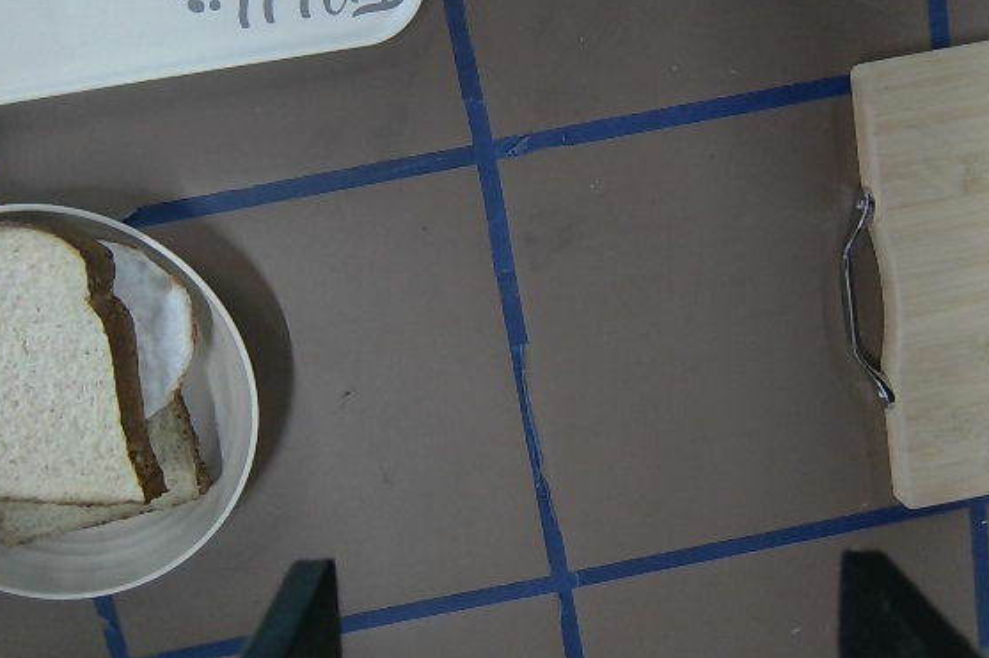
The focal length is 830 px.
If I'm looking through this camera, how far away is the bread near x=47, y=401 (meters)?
0.382
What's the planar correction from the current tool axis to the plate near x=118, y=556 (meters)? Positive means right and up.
-0.221, -0.115
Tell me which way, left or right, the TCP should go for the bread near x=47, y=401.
left
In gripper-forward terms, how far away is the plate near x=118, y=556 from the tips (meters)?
0.252
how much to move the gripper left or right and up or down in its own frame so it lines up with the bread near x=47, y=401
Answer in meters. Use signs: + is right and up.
-0.233, -0.025
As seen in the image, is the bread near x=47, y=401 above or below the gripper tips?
above
